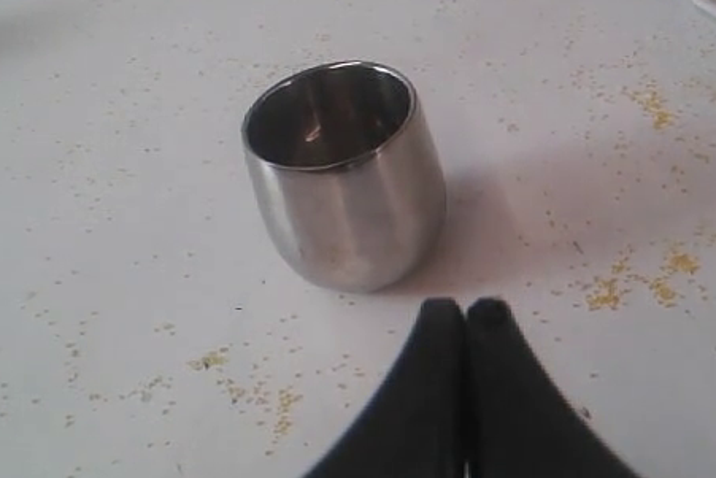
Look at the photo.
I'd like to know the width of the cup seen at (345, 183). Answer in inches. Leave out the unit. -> 2.7
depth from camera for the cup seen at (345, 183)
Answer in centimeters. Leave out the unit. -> 27.1
